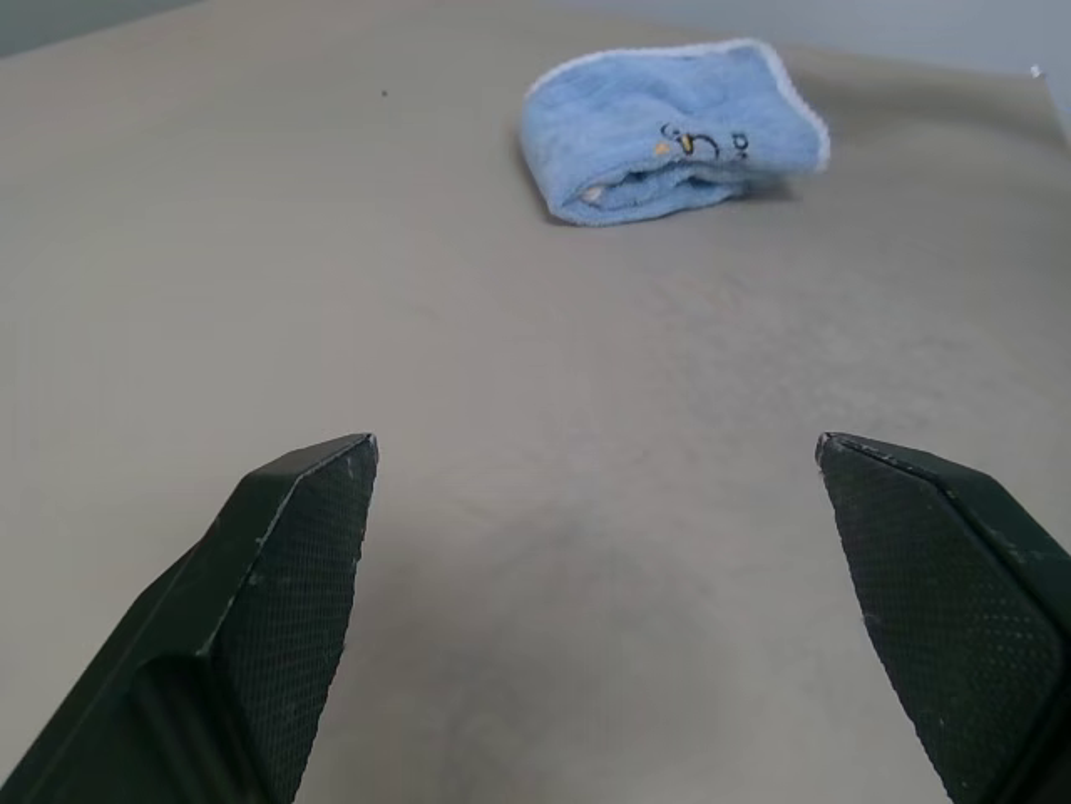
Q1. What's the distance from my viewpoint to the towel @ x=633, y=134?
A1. about 0.329 metres

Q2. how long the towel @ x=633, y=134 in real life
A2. about 0.153 metres

